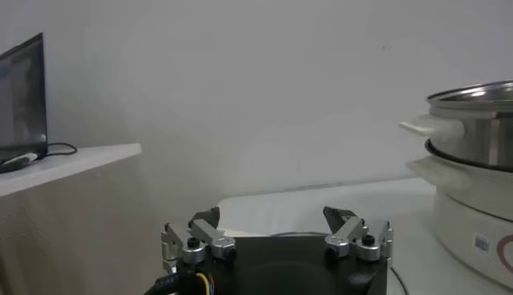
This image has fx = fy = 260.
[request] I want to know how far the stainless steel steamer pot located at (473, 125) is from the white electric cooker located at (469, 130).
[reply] 0.7 cm
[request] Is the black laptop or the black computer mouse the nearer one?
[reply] The black computer mouse
